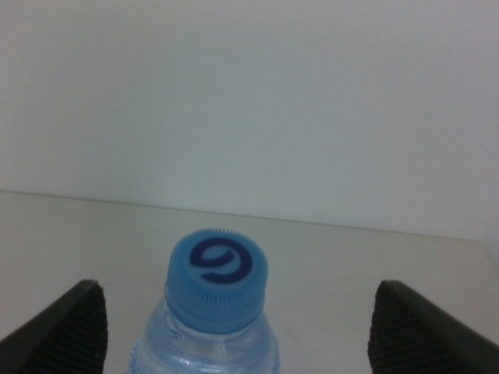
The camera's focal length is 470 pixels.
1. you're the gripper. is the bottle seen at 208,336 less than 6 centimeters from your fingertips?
yes
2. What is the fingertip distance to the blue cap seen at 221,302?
Estimated at 2.0 centimeters.
